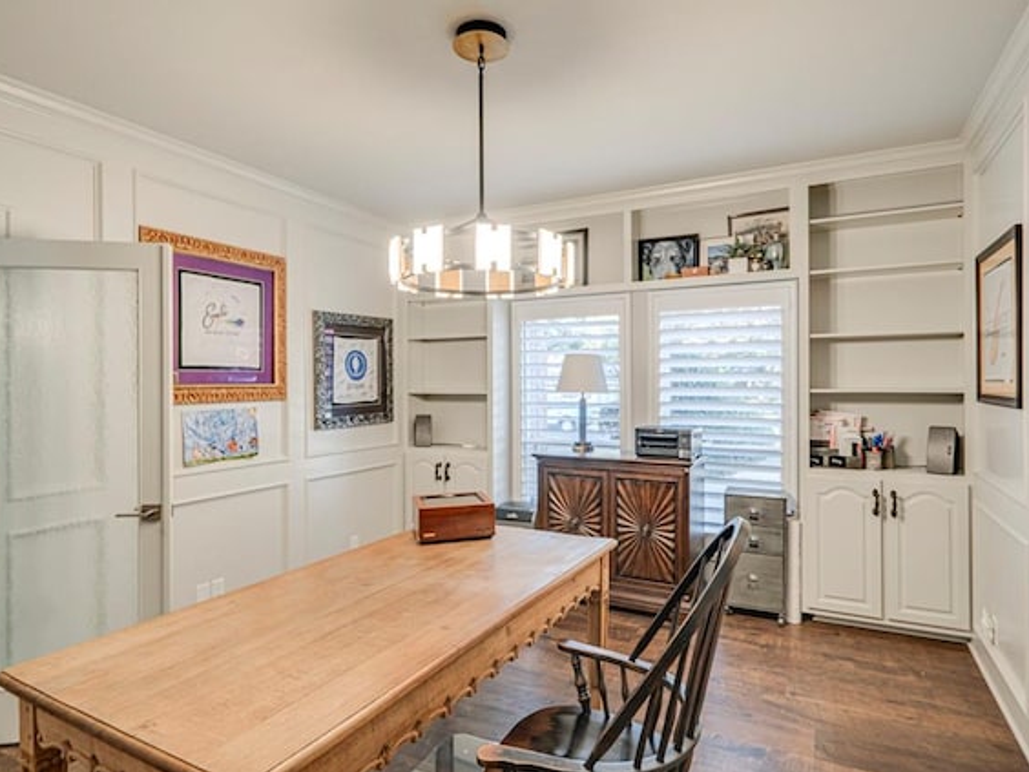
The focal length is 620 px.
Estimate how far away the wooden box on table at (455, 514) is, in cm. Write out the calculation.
Opposite edges: (415, 520), (496, 513)
True span ~ 30.7 cm
Span in pixels = sqrt((496 - 415)**2 + (520 - 513)**2) = 81 px
Distance from the camera = focal length * true span / span in pixels = 620 * 30.7 / 81 = 235.0 cm
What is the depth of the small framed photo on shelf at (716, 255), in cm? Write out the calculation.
Opposite edges: (716, 237), (716, 274)
True span ~ 24.0 cm
Span in pixels = 274 - 237 = 37 px
Distance from the camera = focal length * true span / span in pixels = 620 * 24.0 / 37 = 402.2 cm
